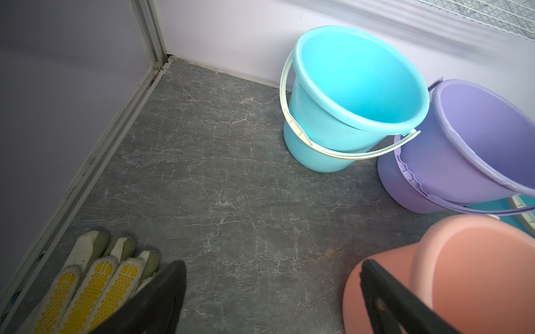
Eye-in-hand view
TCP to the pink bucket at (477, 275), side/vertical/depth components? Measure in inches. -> right: 9.8; down: 4.9; forward: 3.2
